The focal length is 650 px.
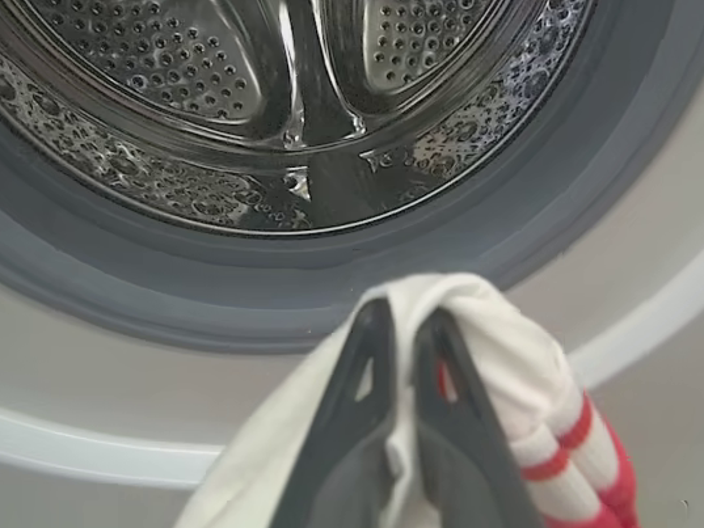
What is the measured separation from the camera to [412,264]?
0.972ft

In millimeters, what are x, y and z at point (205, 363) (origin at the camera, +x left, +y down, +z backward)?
(64, 44, -296)

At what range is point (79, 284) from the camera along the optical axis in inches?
10.14

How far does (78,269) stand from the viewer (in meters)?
0.255

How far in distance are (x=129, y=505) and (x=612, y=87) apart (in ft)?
0.954

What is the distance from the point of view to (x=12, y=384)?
0.284m

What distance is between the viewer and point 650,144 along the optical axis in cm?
24.4

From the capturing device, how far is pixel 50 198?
266 mm

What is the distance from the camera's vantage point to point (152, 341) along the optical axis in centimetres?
28.4

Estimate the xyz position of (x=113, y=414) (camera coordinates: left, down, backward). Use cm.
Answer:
(10.7, 6.8, -30.5)

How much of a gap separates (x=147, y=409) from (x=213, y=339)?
0.053 metres

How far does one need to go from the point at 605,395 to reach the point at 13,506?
0.285 meters

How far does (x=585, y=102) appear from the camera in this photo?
0.839ft

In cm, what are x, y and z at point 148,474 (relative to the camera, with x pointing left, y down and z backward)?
(9.3, 9.8, -31.4)

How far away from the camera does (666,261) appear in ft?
0.944

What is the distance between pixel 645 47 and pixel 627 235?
0.088 meters

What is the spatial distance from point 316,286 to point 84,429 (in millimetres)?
124

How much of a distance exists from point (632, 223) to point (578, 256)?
2.7cm
